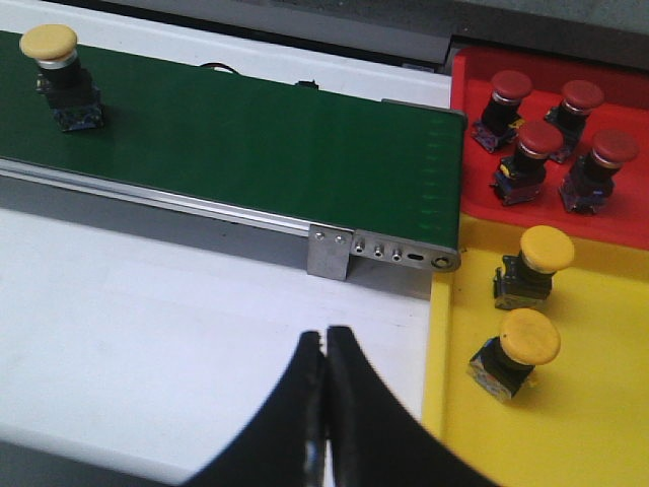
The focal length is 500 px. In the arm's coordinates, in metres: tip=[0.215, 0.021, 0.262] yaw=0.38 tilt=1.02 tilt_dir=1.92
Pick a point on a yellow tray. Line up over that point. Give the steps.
Yellow tray: pixel (573, 430)
Spot straight below the gripper: below the picture
Offset right in the picture: about 0.184 m
Offset up in the picture: about 0.061 m
Picture right, in the arm's axes = (cos(yaw), sin(yaw)) = (cos(0.38), sin(0.38)) = (0.929, 0.371)
Picture up, in the arm's axes = (-sin(yaw), cos(yaw)) = (-0.371, 0.929)
Move = offset right * picture right + offset up * picture up = 0.184 * (0.929, 0.371) + 0.061 * (-0.371, 0.929) = (0.148, 0.125) m
Goal = tip + move = (0.215, 0.021) + (0.148, 0.125) = (0.363, 0.146) m
Length of the move = sqrt(0.148^2 + 0.125^2) = 0.194 m
Lined up before the move (within 0.02 m)? 0.194 >= 0.02, so no
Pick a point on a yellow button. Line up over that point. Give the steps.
Yellow button: pixel (530, 340)
Spot straight below the gripper: below the picture
Offset right in the picture: about 0.134 m
Offset up in the picture: about 0.094 m
Picture right, in the arm's axes = (cos(yaw), sin(yaw)) = (cos(0.38), sin(0.38)) = (0.929, 0.371)
Picture up, in the arm's axes = (-sin(yaw), cos(yaw)) = (-0.371, 0.929)
Move = offset right * picture right + offset up * picture up = 0.134 * (0.929, 0.371) + 0.094 * (-0.371, 0.929) = (0.090, 0.137) m
Goal = tip + move = (0.215, 0.021) + (0.090, 0.137) = (0.305, 0.158) m
Length of the move = sqrt(0.090^2 + 0.137^2) = 0.164 m
Lined up before the move (within 0.02 m)? 0.164 >= 0.02, so no
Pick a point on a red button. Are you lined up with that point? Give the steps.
Red button: pixel (512, 85)
Spot straight below the gripper: below the picture
Offset right in the picture: about 0.182 m
Offset up in the picture: about 0.346 m
Picture right, in the arm's axes = (cos(yaw), sin(yaw)) = (cos(0.38), sin(0.38)) = (0.929, 0.371)
Picture up, in the arm's axes = (-sin(yaw), cos(yaw)) = (-0.371, 0.929)
Move = offset right * picture right + offset up * picture up = 0.182 * (0.929, 0.371) + 0.346 * (-0.371, 0.929) = (0.041, 0.389) m
Goal = tip + move = (0.215, 0.021) + (0.041, 0.389) = (0.256, 0.410) m
Length of the move = sqrt(0.041^2 + 0.389^2) = 0.391 m
Lined up (within 0.02 m)? 0.391 >= 0.02, so no
